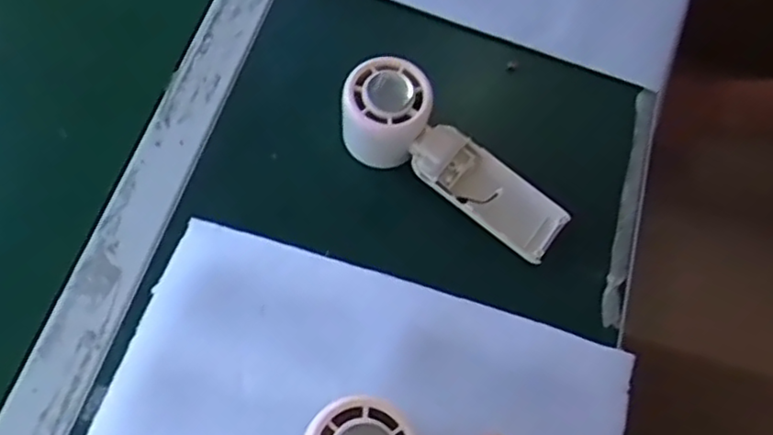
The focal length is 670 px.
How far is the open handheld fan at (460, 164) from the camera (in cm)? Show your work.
Endpoints: (347, 76), (540, 263)
Real size ≈ 17.7 cm
Size in the image = √((540 − 347)² + (263 − 76)²) = 269 px
Distance = focal length × real size ÷ size in the image = 670 × 17.7 ÷ 269 = 44.1 cm
